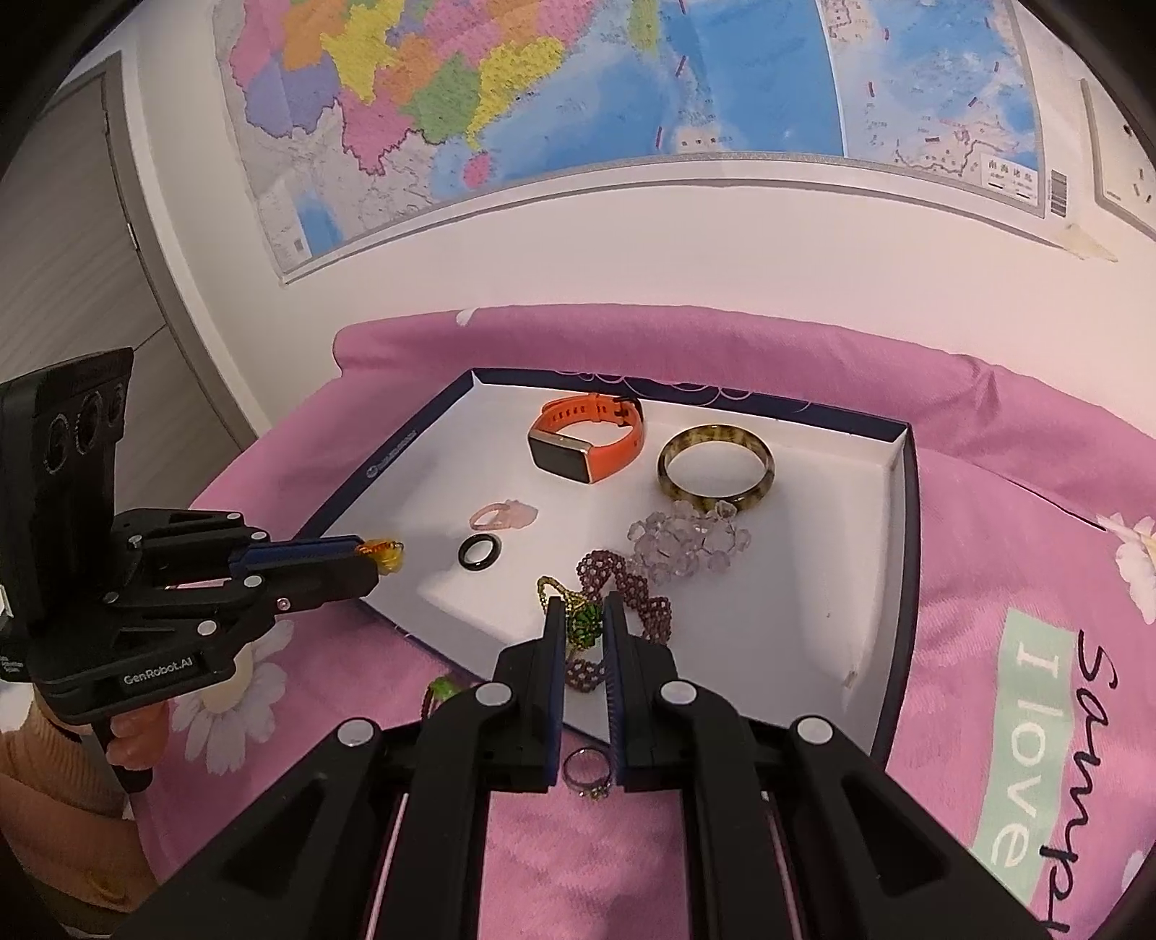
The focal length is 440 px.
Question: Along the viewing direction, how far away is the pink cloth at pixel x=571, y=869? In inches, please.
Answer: About 4.5 inches.

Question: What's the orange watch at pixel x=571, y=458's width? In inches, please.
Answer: About 2.5 inches.

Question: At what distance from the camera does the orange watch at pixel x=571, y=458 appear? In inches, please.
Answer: About 9.3 inches.

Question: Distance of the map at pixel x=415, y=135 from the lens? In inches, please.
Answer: About 11.0 inches.

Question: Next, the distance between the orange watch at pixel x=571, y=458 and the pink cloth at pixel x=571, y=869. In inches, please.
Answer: About 7.6 inches.

